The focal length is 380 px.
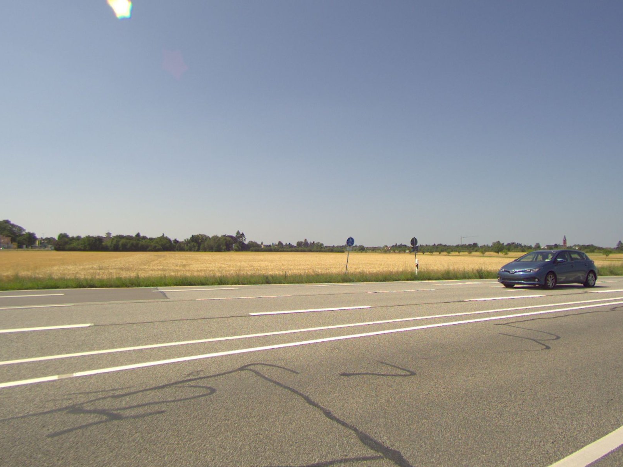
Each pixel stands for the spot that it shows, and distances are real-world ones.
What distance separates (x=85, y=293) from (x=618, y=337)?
514 inches

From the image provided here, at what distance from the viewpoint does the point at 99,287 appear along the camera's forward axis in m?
14.2

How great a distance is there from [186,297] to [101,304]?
2181 millimetres

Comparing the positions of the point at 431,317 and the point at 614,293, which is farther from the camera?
the point at 614,293

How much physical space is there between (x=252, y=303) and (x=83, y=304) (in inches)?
159

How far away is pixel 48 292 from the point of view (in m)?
12.1

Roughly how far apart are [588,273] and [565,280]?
1.55 meters

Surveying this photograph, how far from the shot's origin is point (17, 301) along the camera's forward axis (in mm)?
9596

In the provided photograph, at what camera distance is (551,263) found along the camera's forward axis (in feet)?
48.7

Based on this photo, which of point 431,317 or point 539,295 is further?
point 539,295

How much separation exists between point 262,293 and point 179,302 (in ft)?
9.11

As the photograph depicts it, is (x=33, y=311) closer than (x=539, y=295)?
Yes

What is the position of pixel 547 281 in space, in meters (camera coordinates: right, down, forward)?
(8.92, 1.74, 14.93)

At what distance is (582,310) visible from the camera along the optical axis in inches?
350

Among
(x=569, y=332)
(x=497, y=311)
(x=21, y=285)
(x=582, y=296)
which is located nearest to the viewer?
(x=569, y=332)

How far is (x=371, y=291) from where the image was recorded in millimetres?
12518

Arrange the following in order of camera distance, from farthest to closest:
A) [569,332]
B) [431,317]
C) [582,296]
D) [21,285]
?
[21,285] → [582,296] → [431,317] → [569,332]

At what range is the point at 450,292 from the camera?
12277 mm

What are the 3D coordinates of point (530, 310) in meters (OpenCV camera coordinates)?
(4.88, 1.66, 8.78)

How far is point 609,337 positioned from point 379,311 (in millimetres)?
3787

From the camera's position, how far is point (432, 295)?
36.9 feet

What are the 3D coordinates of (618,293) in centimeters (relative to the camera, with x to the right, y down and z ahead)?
(932, 176, 1208)

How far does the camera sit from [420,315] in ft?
25.9
